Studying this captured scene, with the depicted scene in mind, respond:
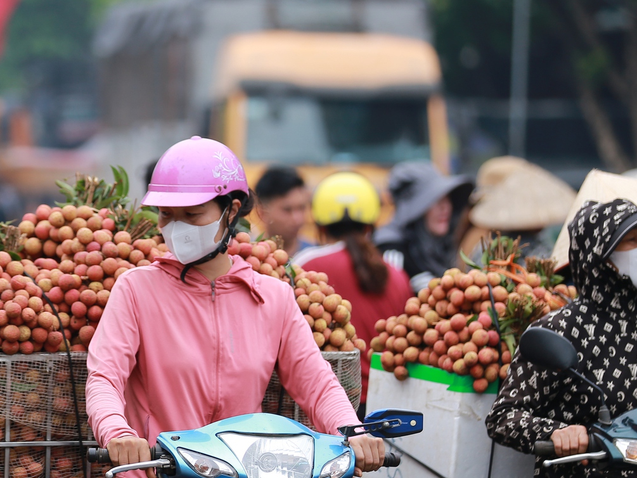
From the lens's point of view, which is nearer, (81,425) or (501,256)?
(81,425)

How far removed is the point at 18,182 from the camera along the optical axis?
64.5m

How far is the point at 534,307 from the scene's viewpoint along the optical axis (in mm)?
8688

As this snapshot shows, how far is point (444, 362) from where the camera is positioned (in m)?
8.67

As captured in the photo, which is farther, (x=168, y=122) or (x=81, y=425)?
(x=168, y=122)

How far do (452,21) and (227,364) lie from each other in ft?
154

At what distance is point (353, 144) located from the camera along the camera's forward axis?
113ft

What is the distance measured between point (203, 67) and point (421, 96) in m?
3.52

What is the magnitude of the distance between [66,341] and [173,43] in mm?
32342

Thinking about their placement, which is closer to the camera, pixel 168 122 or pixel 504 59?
pixel 168 122

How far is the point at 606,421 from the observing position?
744 cm

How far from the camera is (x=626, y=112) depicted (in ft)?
195

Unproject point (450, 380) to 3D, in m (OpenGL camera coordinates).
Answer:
(0.41, -0.44, -8.73)

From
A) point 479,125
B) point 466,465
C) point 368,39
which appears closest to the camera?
point 466,465

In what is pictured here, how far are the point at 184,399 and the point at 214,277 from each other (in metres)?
0.35

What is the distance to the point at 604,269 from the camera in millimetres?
7730

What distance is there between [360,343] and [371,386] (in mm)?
1266

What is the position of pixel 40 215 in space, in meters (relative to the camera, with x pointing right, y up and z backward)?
(-0.83, 0.07, -8.31)

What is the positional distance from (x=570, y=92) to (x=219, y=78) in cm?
2486

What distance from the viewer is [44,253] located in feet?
27.1

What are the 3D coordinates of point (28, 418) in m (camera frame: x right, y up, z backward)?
(-0.77, -0.48, -7.41)

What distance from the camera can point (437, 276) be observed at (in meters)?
14.2

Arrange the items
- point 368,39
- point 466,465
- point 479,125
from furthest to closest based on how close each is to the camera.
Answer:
point 479,125
point 368,39
point 466,465
